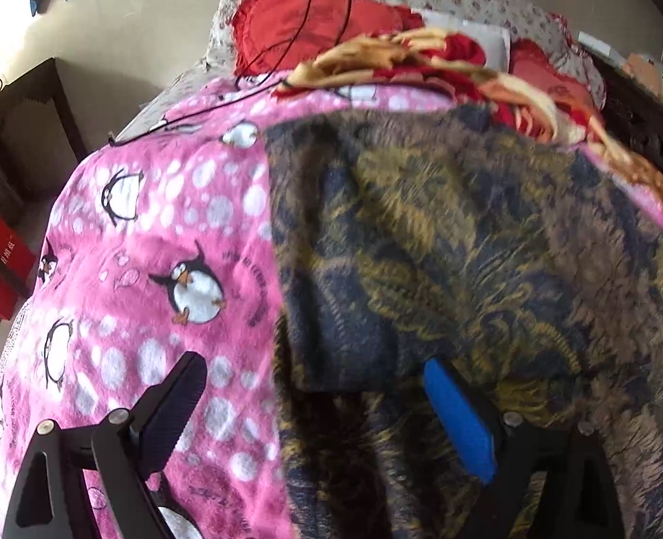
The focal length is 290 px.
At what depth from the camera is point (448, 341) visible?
134 millimetres

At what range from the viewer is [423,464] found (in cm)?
10.8

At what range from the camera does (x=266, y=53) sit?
481 mm

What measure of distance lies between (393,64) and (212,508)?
1.192ft

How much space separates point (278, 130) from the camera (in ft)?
0.508

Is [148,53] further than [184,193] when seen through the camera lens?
Yes

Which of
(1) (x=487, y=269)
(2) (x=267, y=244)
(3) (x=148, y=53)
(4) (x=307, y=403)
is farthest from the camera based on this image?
(3) (x=148, y=53)

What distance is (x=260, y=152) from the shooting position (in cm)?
19.7

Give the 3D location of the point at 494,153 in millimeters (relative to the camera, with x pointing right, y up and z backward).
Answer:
(123, 87, -182)

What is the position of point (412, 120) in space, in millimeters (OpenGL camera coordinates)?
(60, 108, -186)

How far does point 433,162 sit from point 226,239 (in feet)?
0.455

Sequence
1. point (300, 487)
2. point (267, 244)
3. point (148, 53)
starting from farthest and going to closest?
point (148, 53) → point (267, 244) → point (300, 487)

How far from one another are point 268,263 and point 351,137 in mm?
94

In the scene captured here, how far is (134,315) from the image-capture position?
5.33 inches

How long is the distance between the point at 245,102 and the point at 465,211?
0.915ft

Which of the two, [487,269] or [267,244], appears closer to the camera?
[487,269]

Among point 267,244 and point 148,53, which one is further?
point 148,53

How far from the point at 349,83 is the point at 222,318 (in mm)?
231

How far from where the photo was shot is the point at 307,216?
0.152 metres

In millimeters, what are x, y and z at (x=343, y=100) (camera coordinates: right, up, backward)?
(13, 149, -226)

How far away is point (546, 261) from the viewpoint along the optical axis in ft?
0.479

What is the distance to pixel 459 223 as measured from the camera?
15.4 cm

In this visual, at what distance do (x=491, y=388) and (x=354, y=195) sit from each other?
128 mm
